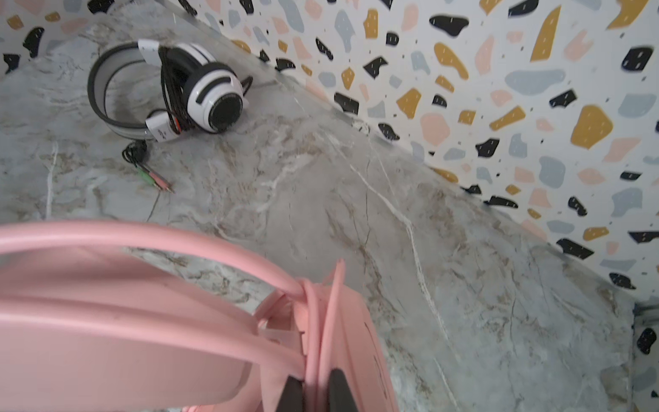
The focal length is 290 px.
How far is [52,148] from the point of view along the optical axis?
0.427 m

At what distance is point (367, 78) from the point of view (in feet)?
1.744

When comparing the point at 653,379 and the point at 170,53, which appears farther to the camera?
the point at 653,379

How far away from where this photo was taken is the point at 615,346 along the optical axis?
483 mm

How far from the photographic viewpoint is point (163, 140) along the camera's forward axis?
0.447 m

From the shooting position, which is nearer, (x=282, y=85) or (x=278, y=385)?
(x=278, y=385)

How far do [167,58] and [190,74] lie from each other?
0.055 meters

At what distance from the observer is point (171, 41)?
0.572 metres

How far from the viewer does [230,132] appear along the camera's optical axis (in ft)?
1.661

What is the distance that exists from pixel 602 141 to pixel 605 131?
0.050ft

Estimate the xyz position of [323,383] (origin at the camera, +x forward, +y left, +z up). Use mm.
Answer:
(79, 2, -48)

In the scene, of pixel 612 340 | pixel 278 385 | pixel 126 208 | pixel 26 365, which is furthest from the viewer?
pixel 612 340

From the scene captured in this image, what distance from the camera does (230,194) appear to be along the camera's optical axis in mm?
455

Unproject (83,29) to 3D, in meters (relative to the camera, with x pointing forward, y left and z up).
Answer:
(0.540, 0.470, 0.313)

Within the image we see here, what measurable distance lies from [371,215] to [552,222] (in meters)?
0.337

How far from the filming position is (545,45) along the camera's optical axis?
0.380 m

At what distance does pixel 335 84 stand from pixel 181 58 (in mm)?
275
